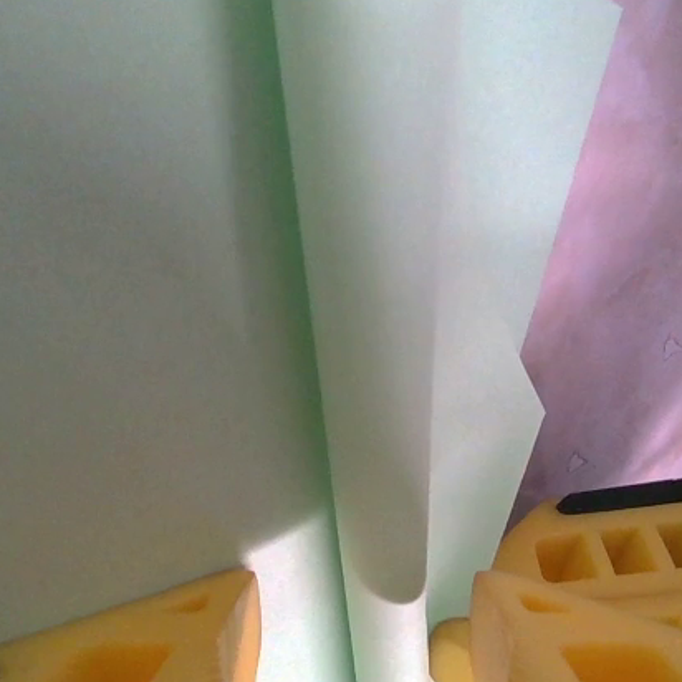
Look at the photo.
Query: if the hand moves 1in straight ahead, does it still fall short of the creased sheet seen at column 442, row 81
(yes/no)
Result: No
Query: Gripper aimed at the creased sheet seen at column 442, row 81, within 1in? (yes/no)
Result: No
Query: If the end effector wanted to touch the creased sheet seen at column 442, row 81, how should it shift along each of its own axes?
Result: Right by 0.4in, then up by 2.7in, then forward by 0.5in
